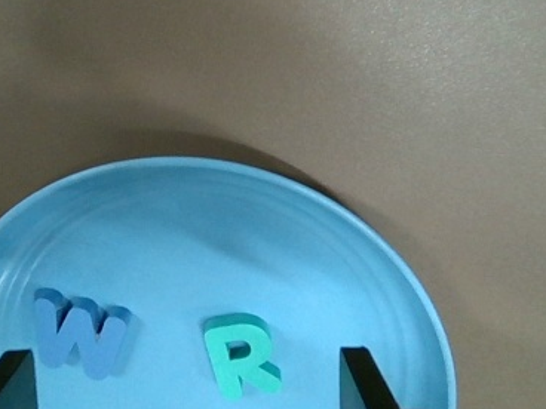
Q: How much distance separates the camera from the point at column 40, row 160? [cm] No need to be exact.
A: 21 cm
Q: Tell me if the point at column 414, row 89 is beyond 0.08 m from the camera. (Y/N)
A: Y
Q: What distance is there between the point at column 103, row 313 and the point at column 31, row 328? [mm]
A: 31 mm
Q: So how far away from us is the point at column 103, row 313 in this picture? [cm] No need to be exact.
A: 23 cm
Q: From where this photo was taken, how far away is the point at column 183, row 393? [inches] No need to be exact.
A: 10 in
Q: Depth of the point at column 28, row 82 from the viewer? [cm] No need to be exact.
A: 20 cm
